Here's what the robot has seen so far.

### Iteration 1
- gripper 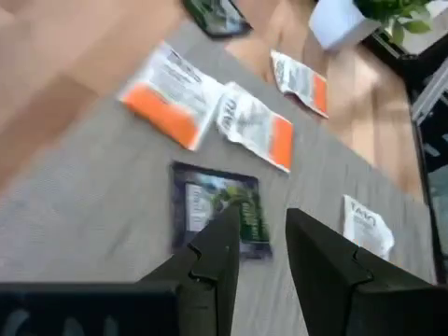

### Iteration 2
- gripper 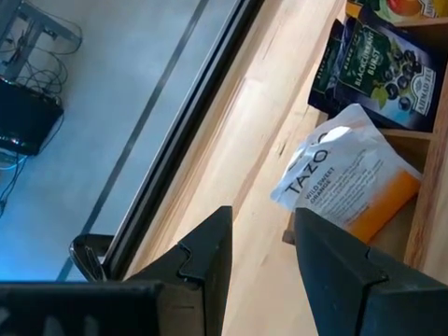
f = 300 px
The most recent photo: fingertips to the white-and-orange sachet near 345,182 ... 3.9 inches
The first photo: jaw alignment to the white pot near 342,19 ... right by 4.8 inches, up by 4.3 inches
